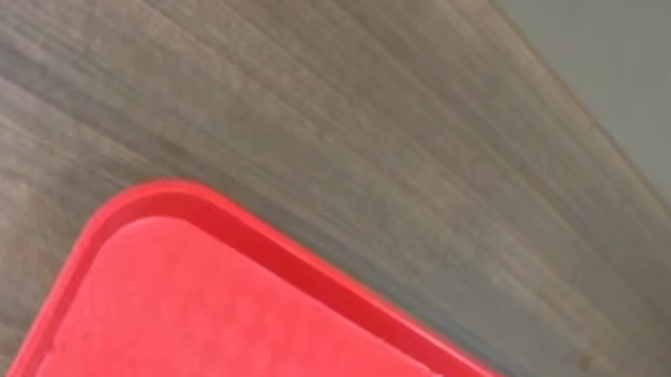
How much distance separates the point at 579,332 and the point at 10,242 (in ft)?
1.292

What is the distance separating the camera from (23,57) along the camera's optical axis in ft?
1.029

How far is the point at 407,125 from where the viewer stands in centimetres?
44.6

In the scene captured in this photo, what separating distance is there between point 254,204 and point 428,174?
5.01 inches

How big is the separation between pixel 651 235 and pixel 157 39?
1.481 feet

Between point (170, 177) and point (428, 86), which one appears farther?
point (428, 86)

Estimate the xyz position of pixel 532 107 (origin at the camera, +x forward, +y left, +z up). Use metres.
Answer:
(0.529, -0.142, 0.058)

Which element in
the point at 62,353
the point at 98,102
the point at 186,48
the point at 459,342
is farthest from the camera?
the point at 459,342

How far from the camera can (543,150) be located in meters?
0.529

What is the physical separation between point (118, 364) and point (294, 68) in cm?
17.8

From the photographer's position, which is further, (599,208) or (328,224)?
(599,208)

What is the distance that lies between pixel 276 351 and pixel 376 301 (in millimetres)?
61

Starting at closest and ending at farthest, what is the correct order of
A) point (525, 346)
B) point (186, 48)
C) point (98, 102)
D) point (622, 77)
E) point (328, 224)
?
point (98, 102) → point (186, 48) → point (328, 224) → point (525, 346) → point (622, 77)

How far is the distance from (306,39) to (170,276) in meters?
0.153

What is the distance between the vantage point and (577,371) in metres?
0.517

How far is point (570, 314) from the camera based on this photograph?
0.523m

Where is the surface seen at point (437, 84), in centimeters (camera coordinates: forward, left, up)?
(46.9, -6.5, 6.5)

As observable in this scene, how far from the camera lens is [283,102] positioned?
392mm

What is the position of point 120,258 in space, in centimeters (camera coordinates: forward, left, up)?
(32.1, 9.2, -3.1)

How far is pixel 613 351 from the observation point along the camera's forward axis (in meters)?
0.551

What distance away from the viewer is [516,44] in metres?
0.528

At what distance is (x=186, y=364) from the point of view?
33.0 centimetres

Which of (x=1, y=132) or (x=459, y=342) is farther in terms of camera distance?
(x=459, y=342)
